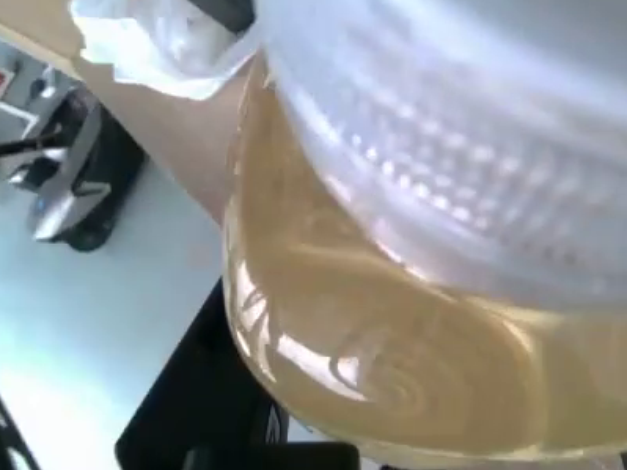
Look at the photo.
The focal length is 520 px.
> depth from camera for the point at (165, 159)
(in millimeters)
603 mm
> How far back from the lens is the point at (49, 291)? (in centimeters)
218.8 cm
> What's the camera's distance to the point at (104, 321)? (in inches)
74.9 in
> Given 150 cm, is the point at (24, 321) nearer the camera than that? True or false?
false
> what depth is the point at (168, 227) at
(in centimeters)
185.6 cm
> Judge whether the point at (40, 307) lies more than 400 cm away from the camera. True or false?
false
